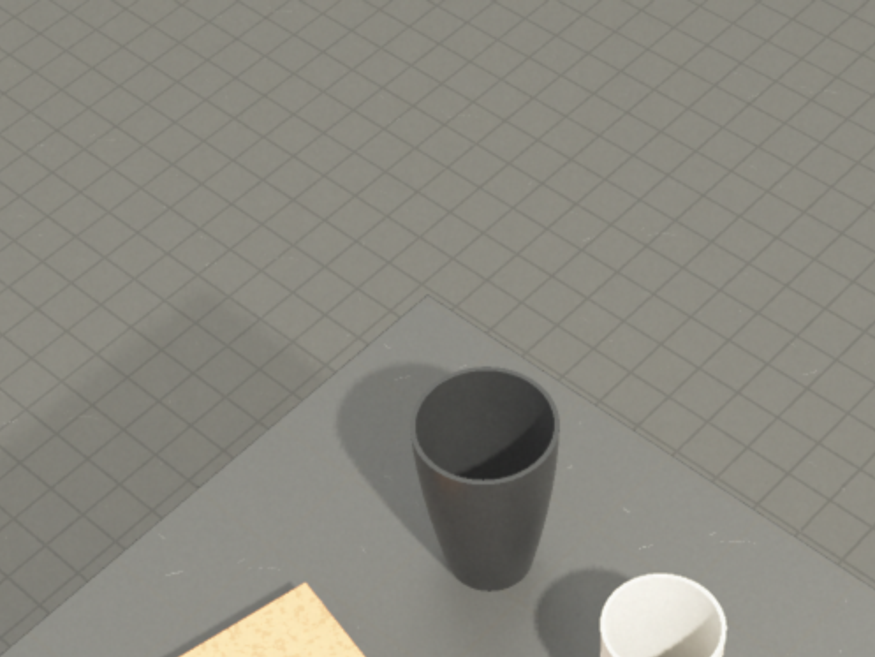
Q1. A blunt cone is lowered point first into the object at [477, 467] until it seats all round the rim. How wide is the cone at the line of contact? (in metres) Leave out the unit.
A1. 0.059

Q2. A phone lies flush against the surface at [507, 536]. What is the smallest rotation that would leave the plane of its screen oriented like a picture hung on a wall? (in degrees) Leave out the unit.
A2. 7

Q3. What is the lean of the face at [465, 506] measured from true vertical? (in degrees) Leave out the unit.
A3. 4

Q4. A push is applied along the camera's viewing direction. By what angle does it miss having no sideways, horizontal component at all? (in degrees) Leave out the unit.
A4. 41

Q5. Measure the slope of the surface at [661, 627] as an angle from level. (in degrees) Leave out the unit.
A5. 89

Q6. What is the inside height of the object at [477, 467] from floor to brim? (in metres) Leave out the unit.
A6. 0.094

